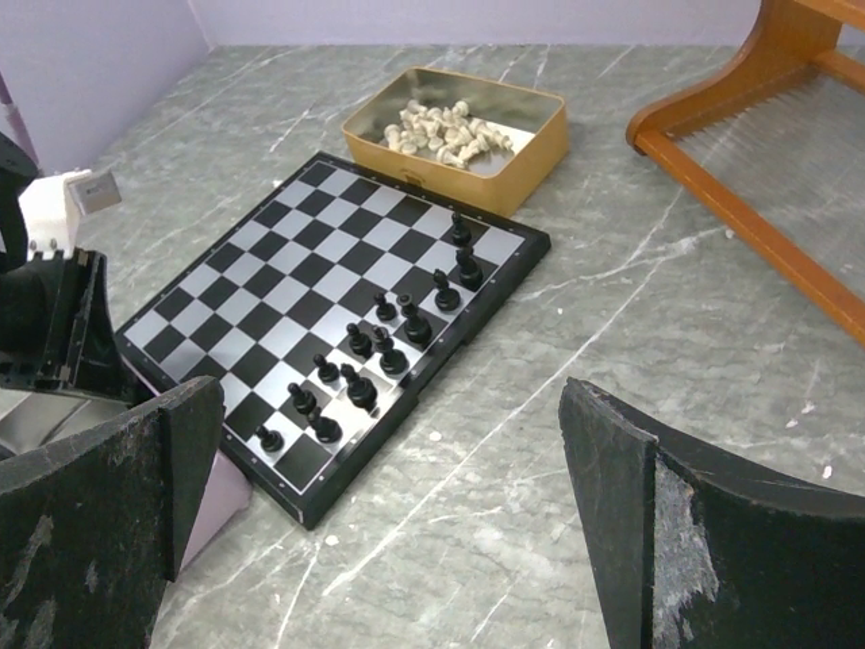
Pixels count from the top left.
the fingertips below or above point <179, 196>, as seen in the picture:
below
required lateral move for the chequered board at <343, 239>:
left
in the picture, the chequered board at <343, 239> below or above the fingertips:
above
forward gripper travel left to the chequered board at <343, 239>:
30.8 cm
